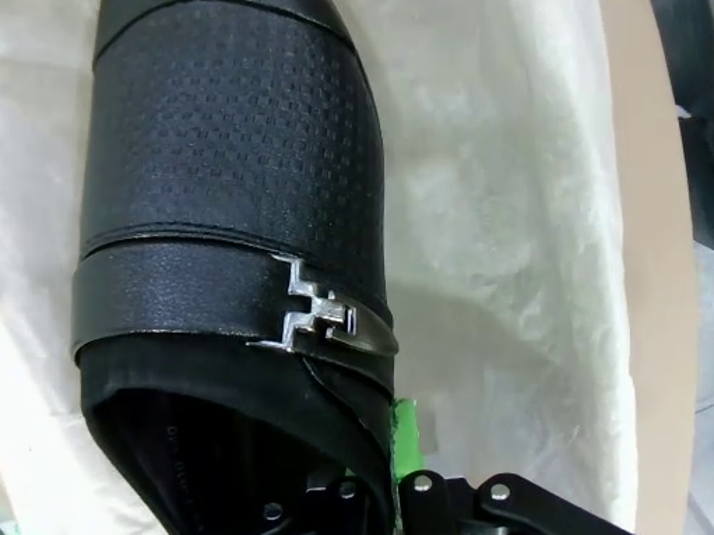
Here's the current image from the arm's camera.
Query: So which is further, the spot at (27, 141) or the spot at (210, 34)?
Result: The spot at (27, 141).
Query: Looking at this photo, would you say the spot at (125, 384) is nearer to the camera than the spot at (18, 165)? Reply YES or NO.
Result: YES.
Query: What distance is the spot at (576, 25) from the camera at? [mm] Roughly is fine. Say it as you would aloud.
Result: One hundred nineteen millimetres.
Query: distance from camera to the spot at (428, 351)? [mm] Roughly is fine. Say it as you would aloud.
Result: Two hundred eighty millimetres.
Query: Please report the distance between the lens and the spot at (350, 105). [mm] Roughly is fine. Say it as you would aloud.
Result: One hundred twenty-nine millimetres.
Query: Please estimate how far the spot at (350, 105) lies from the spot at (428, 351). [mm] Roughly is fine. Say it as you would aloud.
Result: One hundred eighty millimetres.
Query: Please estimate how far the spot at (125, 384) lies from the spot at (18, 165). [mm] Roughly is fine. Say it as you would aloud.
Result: One hundred thirty-five millimetres.
